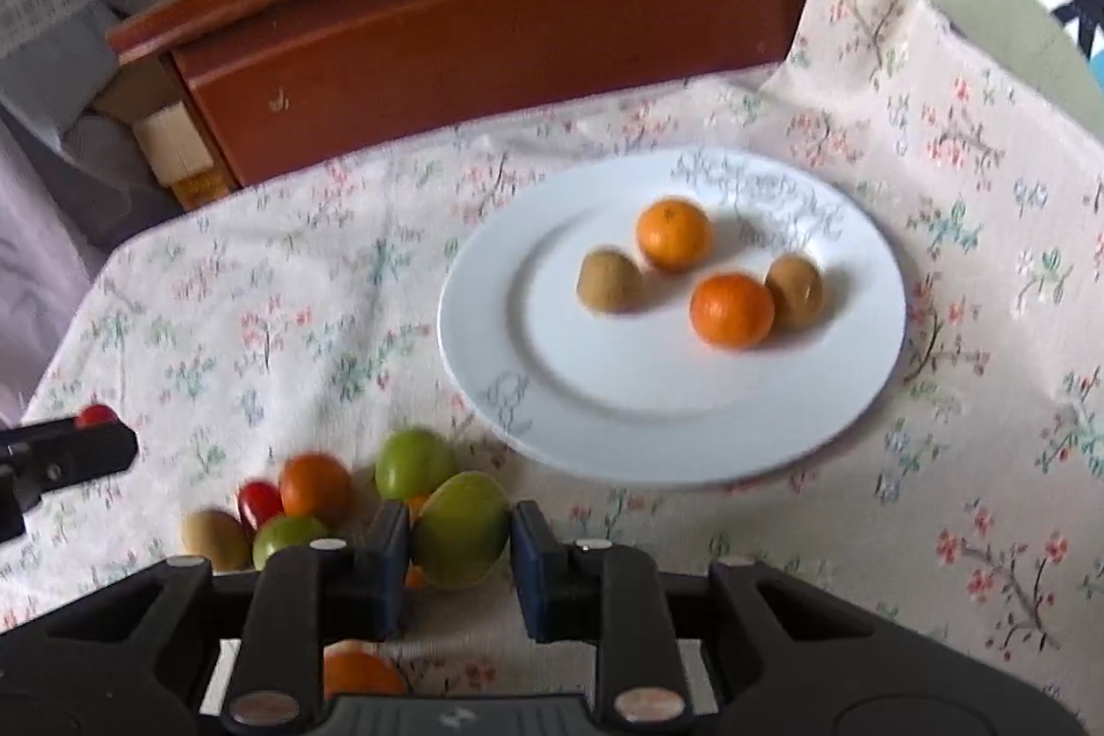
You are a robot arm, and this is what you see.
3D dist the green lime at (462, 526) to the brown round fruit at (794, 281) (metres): 0.17
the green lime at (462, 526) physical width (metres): 0.02
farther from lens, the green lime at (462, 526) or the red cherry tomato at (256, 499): red cherry tomato
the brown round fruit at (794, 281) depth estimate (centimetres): 23
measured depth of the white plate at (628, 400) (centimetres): 25
